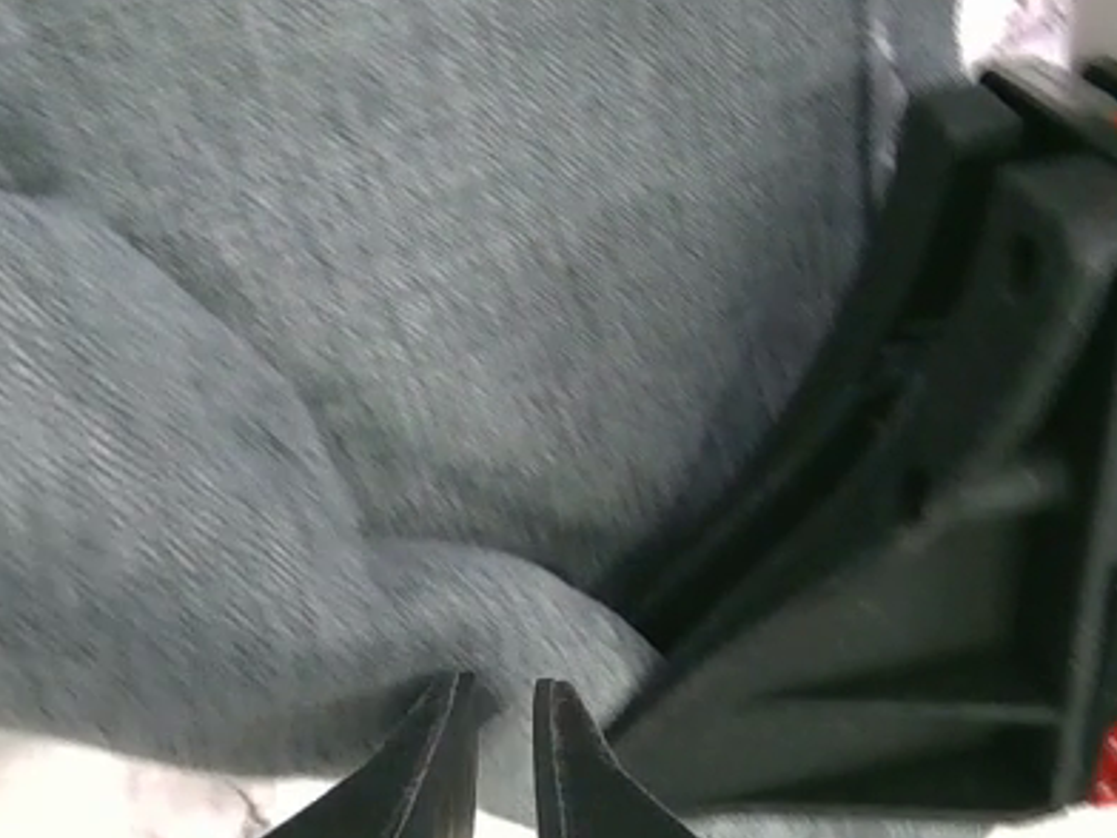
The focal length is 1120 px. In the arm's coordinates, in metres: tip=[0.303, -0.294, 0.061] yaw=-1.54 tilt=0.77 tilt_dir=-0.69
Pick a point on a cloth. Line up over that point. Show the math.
Cloth: pixel (198, 295)
Where the gripper would land: (419, 641)
Offset right in the image: about -0.023 m
Offset up in the image: about 0.052 m
Image right, in the arm's axes = (cos(yaw), sin(yaw)) = (cos(-1.54), sin(-1.54)) = (0.031, -1.000)
Image up, in the arm's axes = (-sin(yaw), cos(yaw)) = (1.000, 0.031)
Move = offset right * image right + offset up * image up = -0.023 * (0.031, -1.000) + 0.052 * (1.000, 0.031) = (0.051, 0.025) m
Goal = tip + move = (0.303, -0.294) + (0.051, 0.025) = (0.354, -0.269) m
Distance to move = sqrt(0.051^2 + 0.025^2) = 0.057 m
Already lined up (within 0.02 m)? 0.057 >= 0.02, so no
